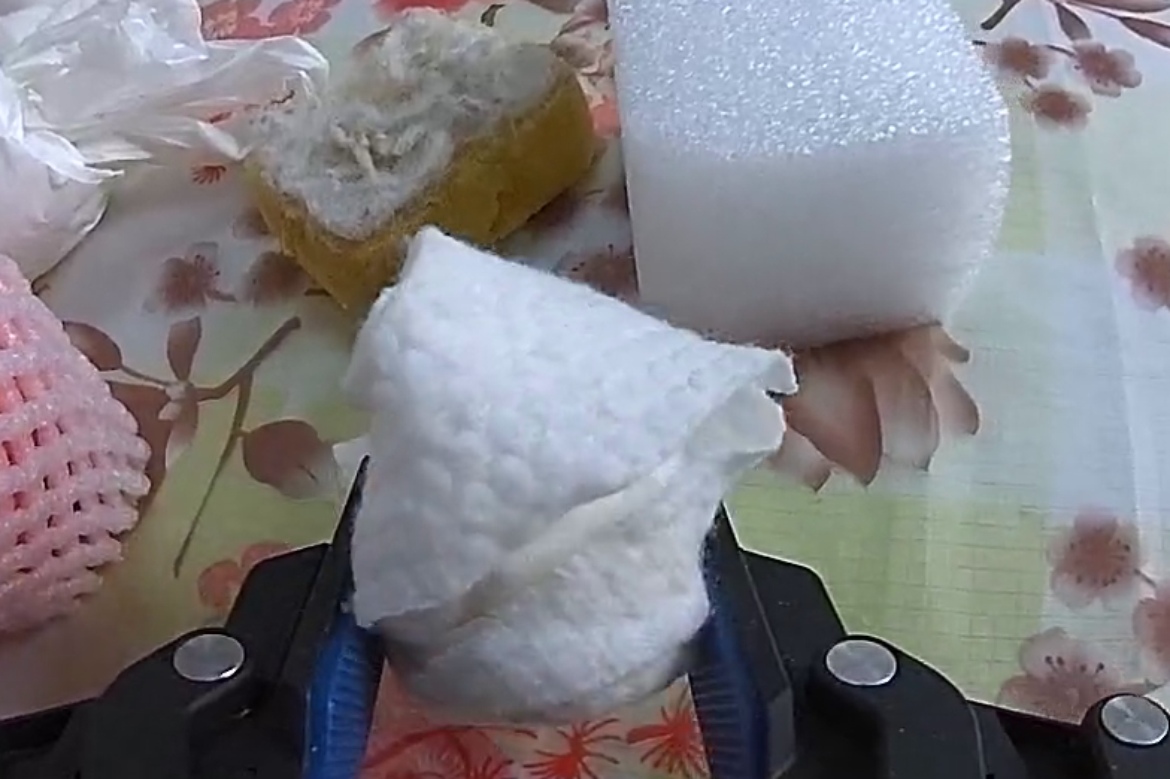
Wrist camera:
In this image, is the white tissue wad at column 561, row 445 narrower than 0.078 metres? Write 1 for yes and 0 for no. 1
Estimate the distance that separates the white tissue wad at column 561, row 445 and the white foam block at column 818, row 148. 0.065 metres
The white tissue wad at column 561, row 445 or the white foam block at column 818, row 148: which one is nearer the camera? The white tissue wad
